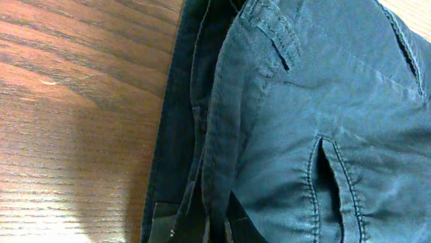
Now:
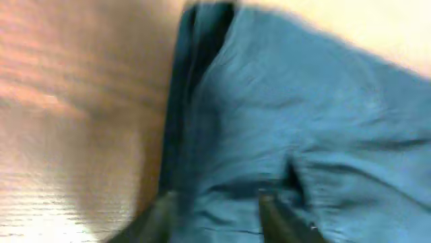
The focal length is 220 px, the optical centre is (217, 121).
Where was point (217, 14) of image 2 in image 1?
out of view
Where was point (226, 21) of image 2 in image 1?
out of view
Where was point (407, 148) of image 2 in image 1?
out of view
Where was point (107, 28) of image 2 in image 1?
out of view
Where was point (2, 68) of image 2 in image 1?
out of view
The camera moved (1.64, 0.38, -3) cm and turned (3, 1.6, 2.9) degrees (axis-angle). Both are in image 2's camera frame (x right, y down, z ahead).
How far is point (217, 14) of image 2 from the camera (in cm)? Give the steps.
In image 1: out of view, so can't triangulate
Depth by eye ≈ 19.0 cm
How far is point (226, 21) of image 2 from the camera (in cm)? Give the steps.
In image 1: out of view, so can't triangulate
Depth by eye ≈ 19.1 cm
